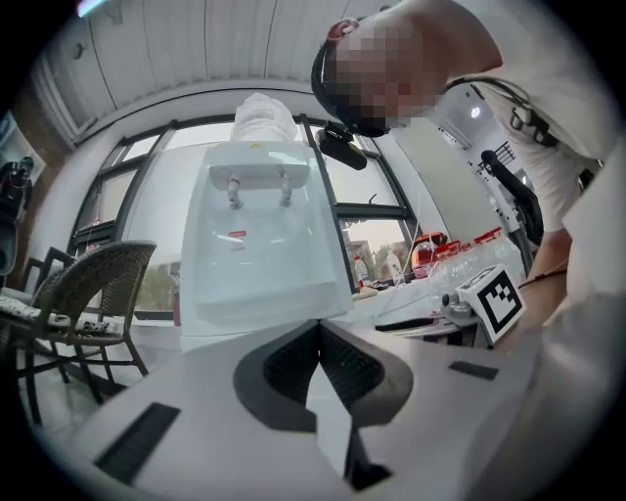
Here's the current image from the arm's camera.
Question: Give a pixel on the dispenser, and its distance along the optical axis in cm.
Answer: column 259, row 246, 27 centimeters

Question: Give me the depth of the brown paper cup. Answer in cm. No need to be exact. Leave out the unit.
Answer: not in frame

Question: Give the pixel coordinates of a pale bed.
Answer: not in view

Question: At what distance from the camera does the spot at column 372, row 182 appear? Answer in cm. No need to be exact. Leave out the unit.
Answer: 139

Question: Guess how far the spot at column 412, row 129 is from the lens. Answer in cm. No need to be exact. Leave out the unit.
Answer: 111

